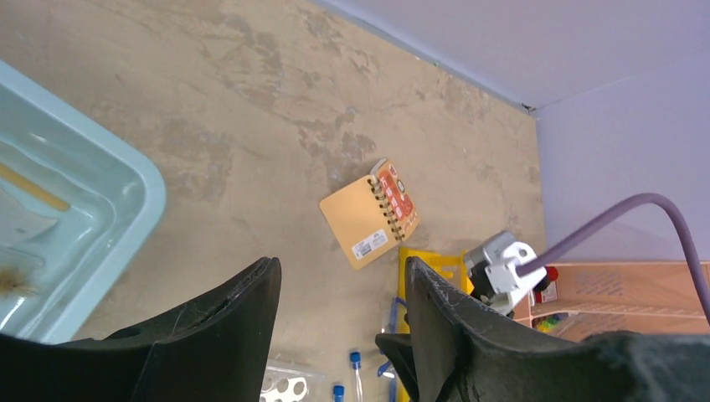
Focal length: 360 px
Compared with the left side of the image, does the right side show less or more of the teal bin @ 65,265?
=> less
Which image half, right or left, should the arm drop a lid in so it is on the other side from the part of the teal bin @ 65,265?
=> right
